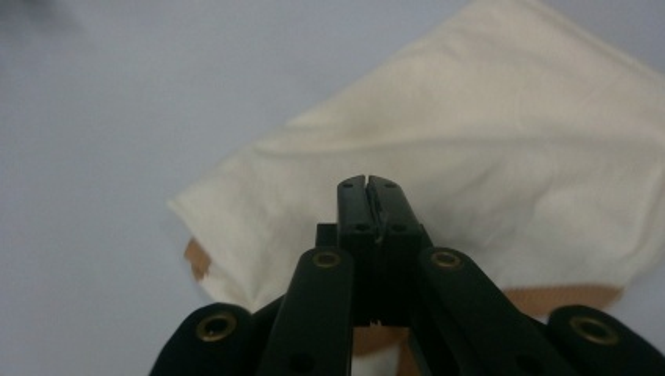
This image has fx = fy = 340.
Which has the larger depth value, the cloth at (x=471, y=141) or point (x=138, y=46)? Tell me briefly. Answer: Looks like point (x=138, y=46).
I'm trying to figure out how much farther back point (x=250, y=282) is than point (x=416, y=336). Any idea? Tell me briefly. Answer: About 64 millimetres further away.
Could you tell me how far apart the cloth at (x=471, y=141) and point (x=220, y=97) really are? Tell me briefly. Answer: Approximately 140 millimetres.
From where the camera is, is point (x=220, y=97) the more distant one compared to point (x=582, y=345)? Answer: yes
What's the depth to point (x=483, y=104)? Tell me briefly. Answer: It's about 185 millimetres away.
